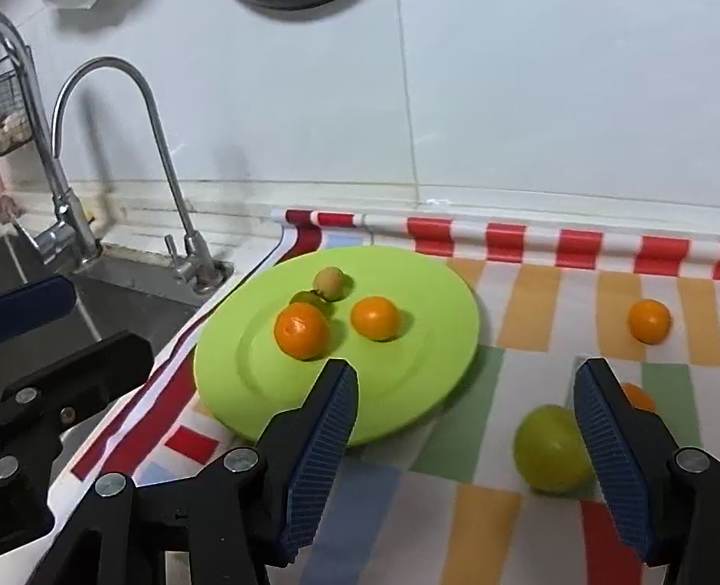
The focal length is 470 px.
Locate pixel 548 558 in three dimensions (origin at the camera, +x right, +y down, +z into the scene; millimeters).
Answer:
(87, 140, 201)

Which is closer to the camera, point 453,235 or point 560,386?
point 560,386

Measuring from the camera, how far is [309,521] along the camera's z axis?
83 mm

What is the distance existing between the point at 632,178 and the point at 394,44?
233mm

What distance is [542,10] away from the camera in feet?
0.95

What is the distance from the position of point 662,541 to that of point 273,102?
0.47m

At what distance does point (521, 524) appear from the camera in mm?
222

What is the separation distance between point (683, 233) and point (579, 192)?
0.10 meters

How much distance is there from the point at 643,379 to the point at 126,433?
0.38 m

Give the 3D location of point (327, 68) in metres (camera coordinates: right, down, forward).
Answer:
(-0.037, -0.201, 0.397)

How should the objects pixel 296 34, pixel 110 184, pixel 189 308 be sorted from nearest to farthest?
pixel 296 34 → pixel 189 308 → pixel 110 184

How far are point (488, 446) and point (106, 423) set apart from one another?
29.2 cm

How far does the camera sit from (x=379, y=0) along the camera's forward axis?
0.34m

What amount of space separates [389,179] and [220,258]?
0.699 ft

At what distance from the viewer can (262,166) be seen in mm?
500

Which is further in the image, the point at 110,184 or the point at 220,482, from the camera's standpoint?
the point at 110,184

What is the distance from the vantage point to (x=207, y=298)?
0.48 m

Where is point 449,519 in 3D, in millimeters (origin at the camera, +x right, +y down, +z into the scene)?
(42, 125, 234)

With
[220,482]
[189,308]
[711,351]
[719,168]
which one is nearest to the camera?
[220,482]

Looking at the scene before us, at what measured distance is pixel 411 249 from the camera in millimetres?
449

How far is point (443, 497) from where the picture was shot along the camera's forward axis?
247mm

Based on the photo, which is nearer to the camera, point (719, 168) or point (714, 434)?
point (714, 434)

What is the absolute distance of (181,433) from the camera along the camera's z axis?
31.6 centimetres
